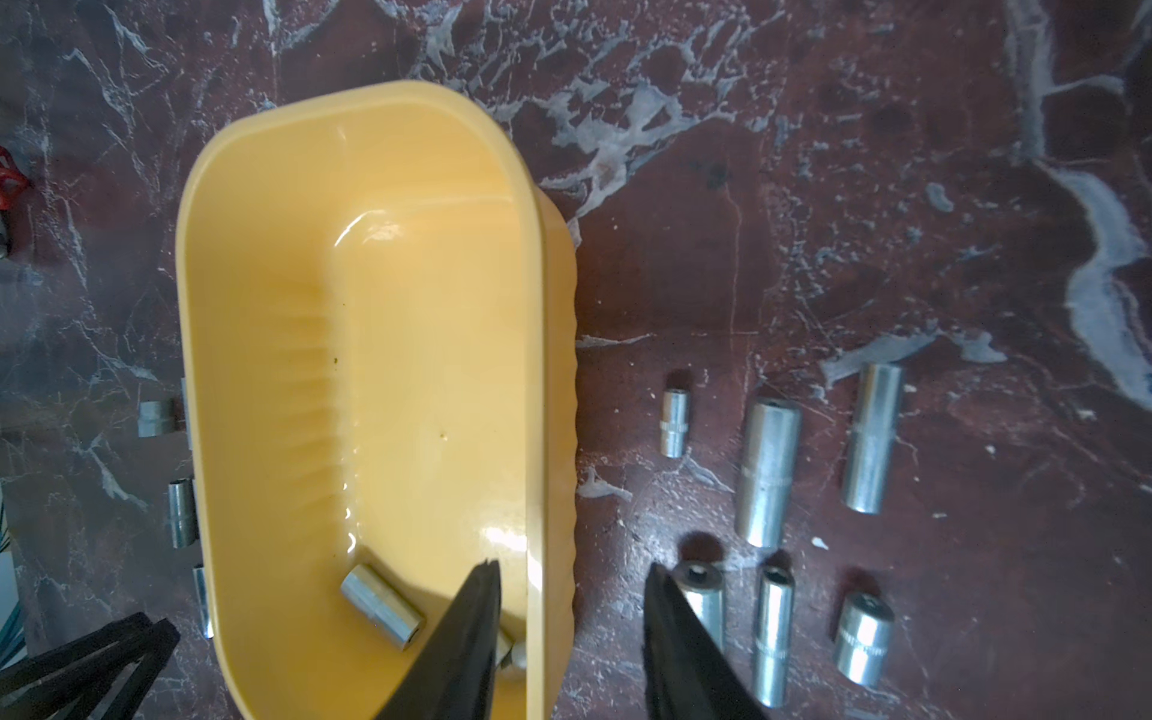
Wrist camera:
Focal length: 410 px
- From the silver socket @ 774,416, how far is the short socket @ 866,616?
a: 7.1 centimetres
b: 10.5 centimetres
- a
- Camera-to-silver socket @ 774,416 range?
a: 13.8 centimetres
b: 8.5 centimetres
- a
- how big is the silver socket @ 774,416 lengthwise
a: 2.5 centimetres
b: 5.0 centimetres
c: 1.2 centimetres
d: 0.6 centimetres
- b
